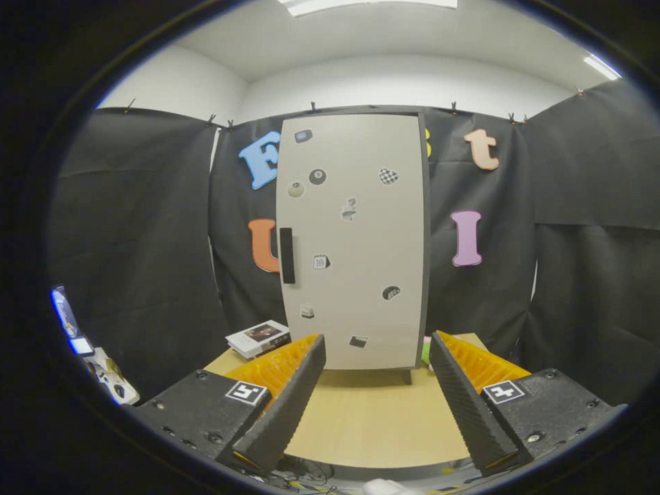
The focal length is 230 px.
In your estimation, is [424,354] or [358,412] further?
[424,354]

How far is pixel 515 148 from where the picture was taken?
2.718 ft

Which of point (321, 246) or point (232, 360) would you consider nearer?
point (321, 246)

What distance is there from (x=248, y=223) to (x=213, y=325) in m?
0.703

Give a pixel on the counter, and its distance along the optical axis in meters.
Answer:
(366, 419), 0.447 meters

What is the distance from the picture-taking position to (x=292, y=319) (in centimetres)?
61.5

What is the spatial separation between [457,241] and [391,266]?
2.112 ft

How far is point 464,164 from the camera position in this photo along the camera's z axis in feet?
3.021

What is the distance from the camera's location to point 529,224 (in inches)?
33.36

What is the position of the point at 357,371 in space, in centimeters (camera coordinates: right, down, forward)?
(8.2, 53.3, 72.5)

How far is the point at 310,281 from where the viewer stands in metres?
0.587

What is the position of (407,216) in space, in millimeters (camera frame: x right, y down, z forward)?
(182, -87, 512)

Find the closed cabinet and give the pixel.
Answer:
[352,239]

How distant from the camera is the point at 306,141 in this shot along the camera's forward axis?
21.54 inches

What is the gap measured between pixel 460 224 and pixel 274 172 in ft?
3.329

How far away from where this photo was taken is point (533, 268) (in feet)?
2.797

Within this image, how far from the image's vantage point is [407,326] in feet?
1.800

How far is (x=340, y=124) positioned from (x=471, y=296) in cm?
108.1

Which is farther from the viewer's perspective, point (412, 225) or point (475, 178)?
point (475, 178)
